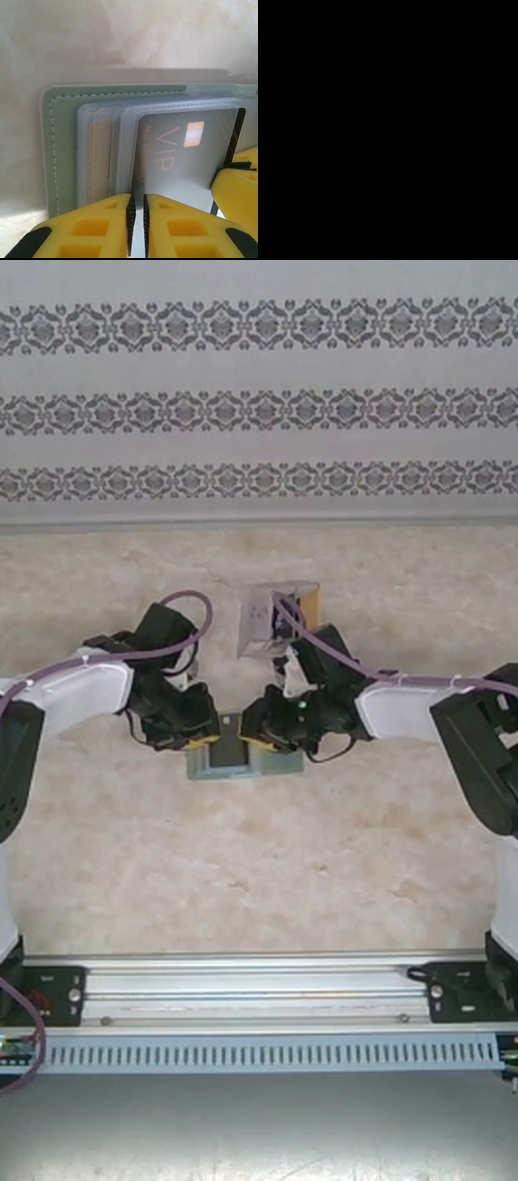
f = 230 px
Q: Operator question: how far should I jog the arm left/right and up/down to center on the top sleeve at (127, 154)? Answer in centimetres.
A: Shift it 0.4 centimetres left and 2.3 centimetres up.
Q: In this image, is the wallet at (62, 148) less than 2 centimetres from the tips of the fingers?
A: no
